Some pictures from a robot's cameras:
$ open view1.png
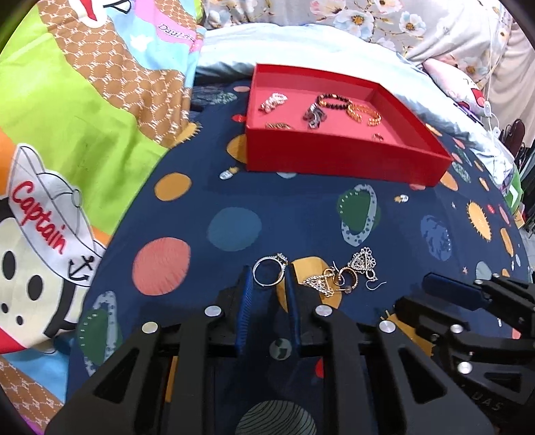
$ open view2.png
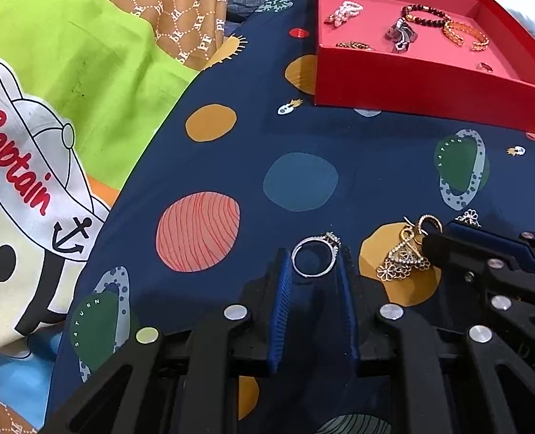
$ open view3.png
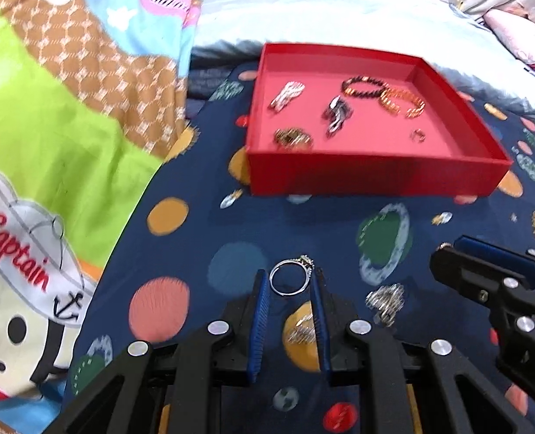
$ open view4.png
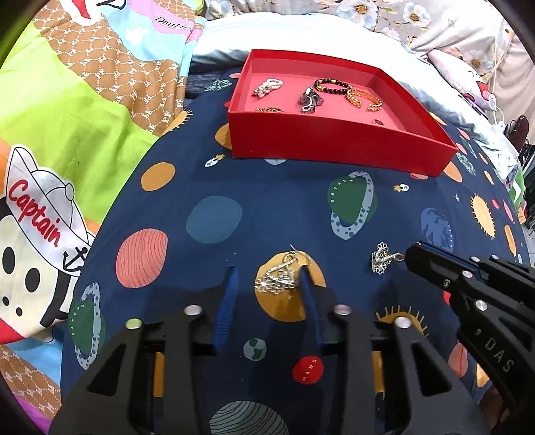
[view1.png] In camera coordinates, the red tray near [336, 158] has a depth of 180 mm.
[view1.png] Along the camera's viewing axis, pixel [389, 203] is 184 mm out.
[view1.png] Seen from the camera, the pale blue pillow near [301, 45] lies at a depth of 488 mm.
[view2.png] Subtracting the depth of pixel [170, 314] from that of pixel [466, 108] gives 31 mm.
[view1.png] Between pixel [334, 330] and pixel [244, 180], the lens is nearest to pixel [334, 330].
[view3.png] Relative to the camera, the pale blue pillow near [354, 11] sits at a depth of 480 mm.
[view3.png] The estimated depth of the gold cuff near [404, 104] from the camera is 296 mm.
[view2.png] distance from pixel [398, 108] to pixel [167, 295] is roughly 185 mm
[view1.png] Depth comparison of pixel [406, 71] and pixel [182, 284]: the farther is pixel [406, 71].
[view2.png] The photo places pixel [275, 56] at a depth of 220 mm.
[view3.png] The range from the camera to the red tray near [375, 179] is 193 mm.
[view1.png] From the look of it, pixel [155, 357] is 53 mm from the camera.
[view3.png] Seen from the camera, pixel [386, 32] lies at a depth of 390 mm.
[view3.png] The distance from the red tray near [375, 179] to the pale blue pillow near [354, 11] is 558 mm.
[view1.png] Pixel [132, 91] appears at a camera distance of 220 mm.
